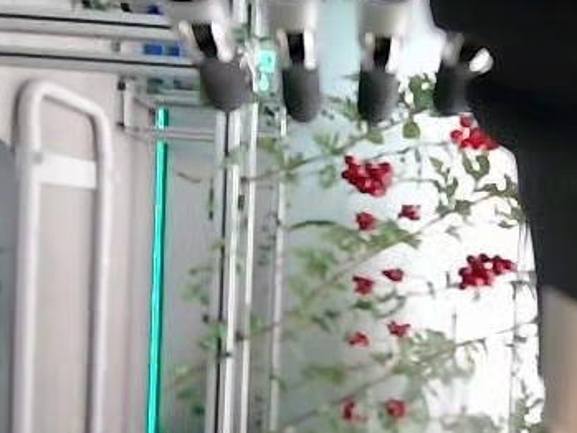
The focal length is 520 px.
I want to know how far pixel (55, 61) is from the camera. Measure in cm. 96.1 cm from the camera.
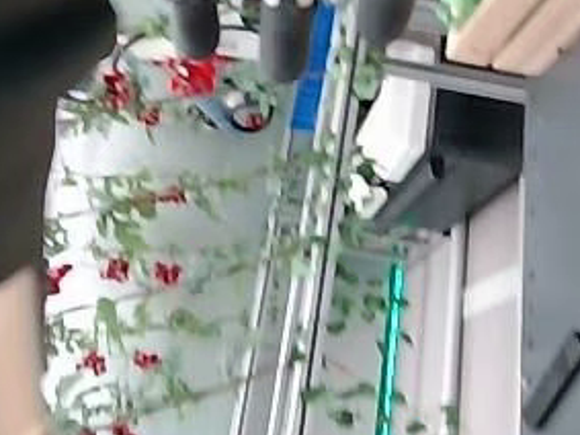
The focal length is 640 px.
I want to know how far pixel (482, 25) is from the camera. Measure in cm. 76.5 cm from the camera.
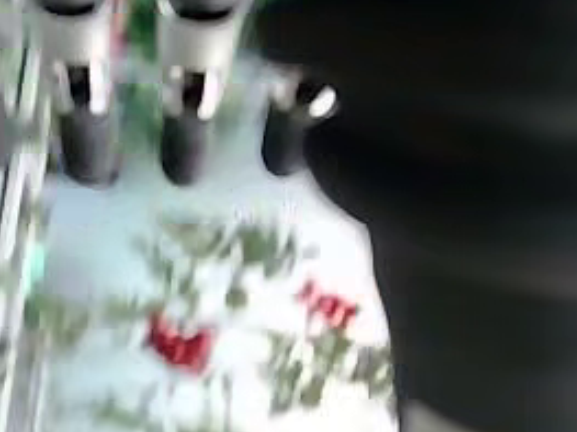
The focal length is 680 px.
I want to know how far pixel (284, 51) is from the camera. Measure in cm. 8.2 cm from the camera.
